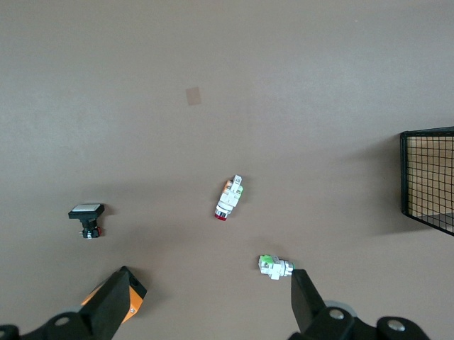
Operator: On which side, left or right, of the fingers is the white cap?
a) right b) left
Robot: b
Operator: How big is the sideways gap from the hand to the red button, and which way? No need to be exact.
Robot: right 1 centimetre
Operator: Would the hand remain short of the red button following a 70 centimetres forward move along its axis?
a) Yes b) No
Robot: b
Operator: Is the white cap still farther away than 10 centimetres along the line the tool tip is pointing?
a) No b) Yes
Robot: b
